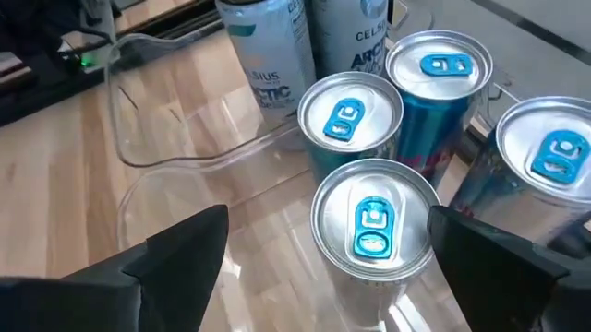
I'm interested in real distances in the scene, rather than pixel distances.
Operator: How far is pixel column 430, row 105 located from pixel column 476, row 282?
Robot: 0.092m
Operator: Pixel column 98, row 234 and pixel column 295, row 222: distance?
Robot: 0.203m
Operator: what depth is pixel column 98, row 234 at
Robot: 0.302m
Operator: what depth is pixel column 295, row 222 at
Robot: 0.270m
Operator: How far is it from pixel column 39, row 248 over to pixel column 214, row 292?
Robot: 0.205m
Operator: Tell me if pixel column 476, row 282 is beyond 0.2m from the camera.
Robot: no
